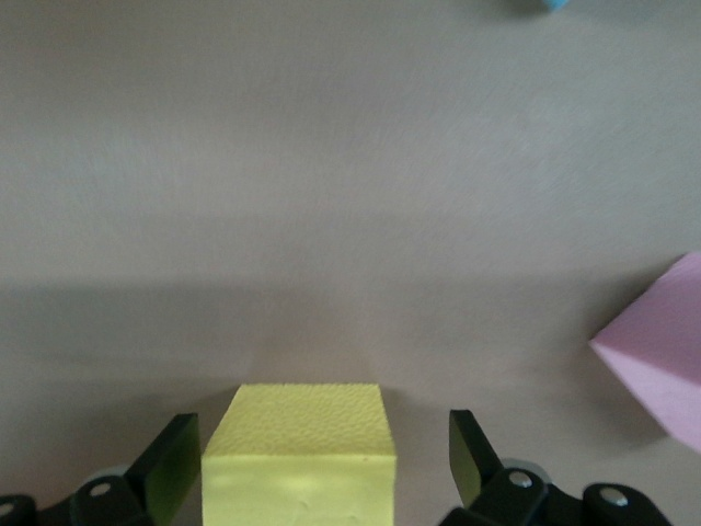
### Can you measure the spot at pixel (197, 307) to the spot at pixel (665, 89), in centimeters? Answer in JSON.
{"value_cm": 22.4}

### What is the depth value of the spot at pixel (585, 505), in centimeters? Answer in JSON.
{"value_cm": 9.8}

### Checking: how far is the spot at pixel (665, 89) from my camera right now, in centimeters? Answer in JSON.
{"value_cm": 18.3}

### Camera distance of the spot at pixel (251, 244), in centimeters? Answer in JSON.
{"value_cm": 18.0}

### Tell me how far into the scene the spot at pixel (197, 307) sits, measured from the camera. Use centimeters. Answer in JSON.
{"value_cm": 18.1}

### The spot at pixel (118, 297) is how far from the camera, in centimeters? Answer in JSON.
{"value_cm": 18.0}

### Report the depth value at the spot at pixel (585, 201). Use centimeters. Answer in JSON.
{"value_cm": 18.5}

